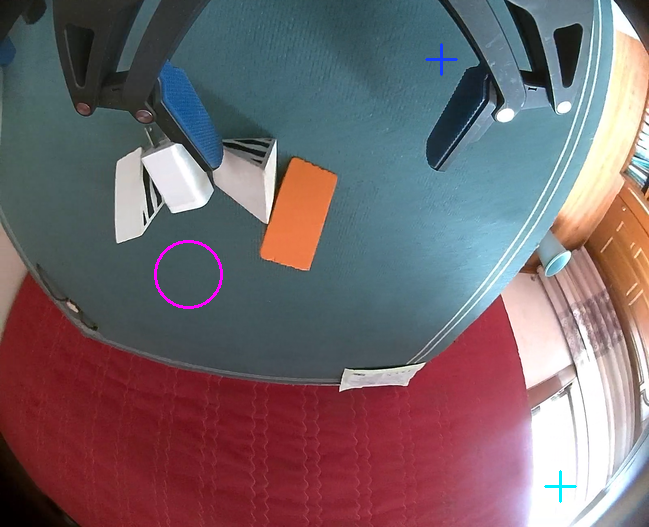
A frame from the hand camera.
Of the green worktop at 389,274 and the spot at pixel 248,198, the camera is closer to the spot at pixel 248,198.
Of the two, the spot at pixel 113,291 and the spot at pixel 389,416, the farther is the spot at pixel 389,416.
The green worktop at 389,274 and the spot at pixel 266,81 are 17.3 cm apart.
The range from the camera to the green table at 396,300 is 23.4 cm.
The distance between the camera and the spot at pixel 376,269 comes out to 20.2 cm.
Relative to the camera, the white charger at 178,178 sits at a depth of 11.6 cm.
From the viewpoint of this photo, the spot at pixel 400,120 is 12.0 cm away.
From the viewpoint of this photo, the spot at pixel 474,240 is 18.2 cm away.
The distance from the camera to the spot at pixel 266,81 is 10.4 cm.
